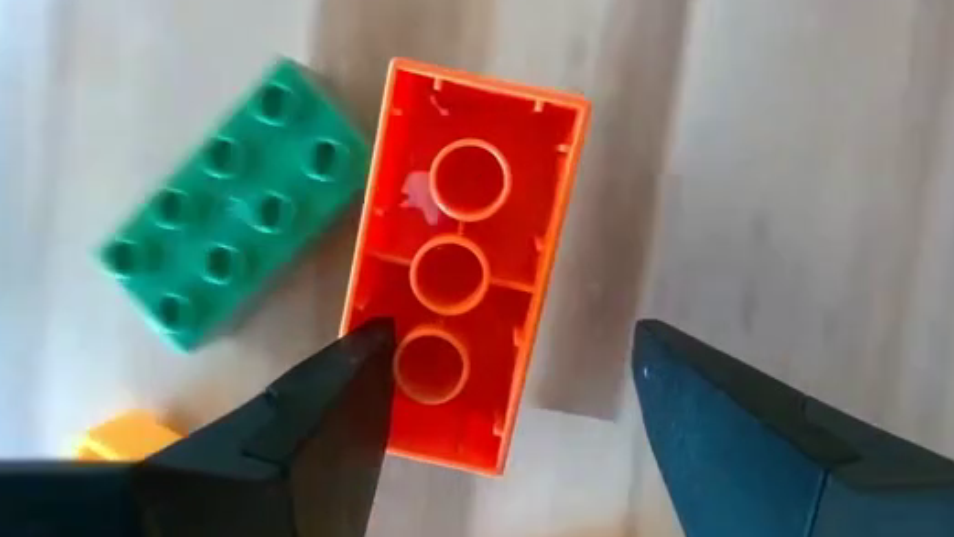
Which side of the green brick at [266, 184], left or right from the camera's view, is nearer to the red-orange block at [480, 136] for a hand to reach in?
right
Would nudging the green brick at [266, 184] leftward in the camera's view give it more room from the red-orange block at [480, 136]?
yes
